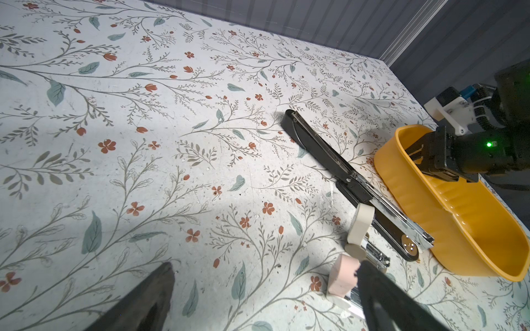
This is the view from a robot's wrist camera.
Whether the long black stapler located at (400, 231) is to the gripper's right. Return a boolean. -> True
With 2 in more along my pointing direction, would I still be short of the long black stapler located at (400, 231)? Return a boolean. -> True
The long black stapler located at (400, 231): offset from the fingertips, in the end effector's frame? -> Right by 8.2 in, down by 4.9 in, forward by 5.8 in
